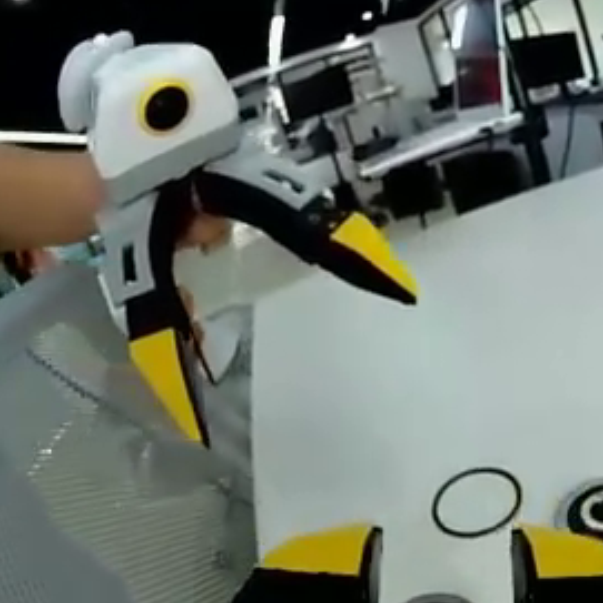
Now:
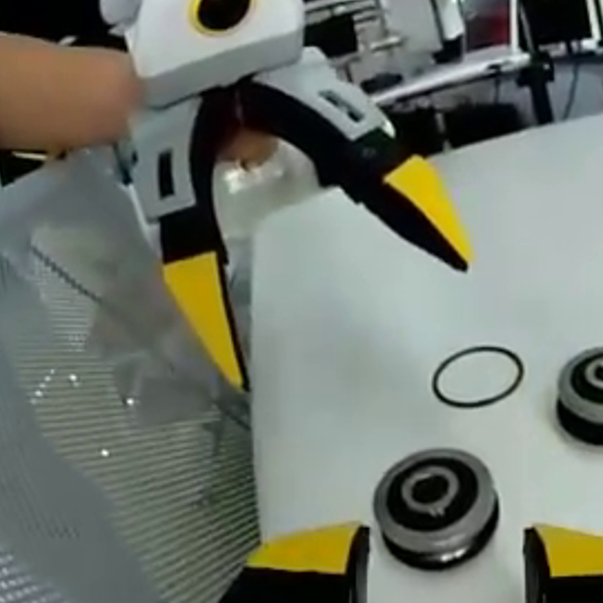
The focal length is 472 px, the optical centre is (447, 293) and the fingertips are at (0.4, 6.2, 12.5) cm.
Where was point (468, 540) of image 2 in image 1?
out of view
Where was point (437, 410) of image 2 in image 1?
[437, 540]
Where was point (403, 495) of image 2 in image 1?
out of view
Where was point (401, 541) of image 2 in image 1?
out of view
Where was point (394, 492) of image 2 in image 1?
out of view
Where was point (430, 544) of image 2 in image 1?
out of view
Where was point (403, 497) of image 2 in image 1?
out of view
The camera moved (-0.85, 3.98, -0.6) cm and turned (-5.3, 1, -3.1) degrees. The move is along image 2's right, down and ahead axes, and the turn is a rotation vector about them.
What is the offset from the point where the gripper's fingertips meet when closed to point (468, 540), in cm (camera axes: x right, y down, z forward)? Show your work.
In image 1: out of view, so can't triangulate
Depth by eye ≈ 13.3 cm
Right of the camera ≈ 0.7 cm
Down from the camera ≈ 7.7 cm
From the fingertips = (right, down, depth) - fingertips = (0.7, 7.7, 13.3) - (0.4, 6.2, 12.5) = (0.3, 1.5, 0.8) cm
Is that point where the fingertips would close? maybe
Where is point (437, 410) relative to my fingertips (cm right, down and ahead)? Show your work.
In image 1: (437, 540)
Lens distortion: too large to triangulate
Depth by eye ≈ 20.6 cm
Right of the camera = (x - centre x) × depth / focal length = (437 - 447) × 20.6 / 472 = -0.4 cm
Down from the camera = (y - centre y) × depth / focal length = (410 - 293) × 20.6 / 472 = 5.1 cm
From the fingertips = (right, down, depth) - fingertips = (-0.4, 5.1, 20.6) - (0.4, 6.2, 12.5) = (-0.8, -1.1, 8.1) cm
Is that point where the fingertips would close? no
